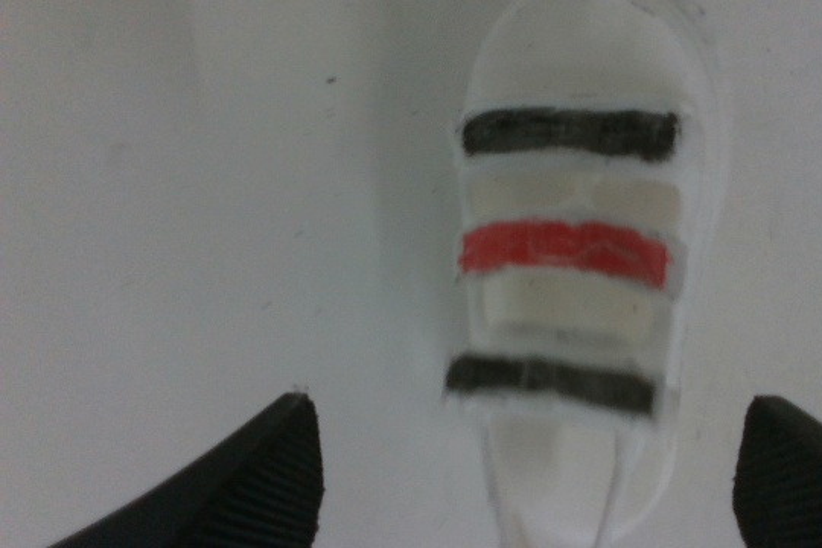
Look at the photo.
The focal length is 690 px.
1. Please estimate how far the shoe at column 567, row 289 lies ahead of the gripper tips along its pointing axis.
1.5 centimeters.
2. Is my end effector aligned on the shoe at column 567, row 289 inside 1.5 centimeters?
No.
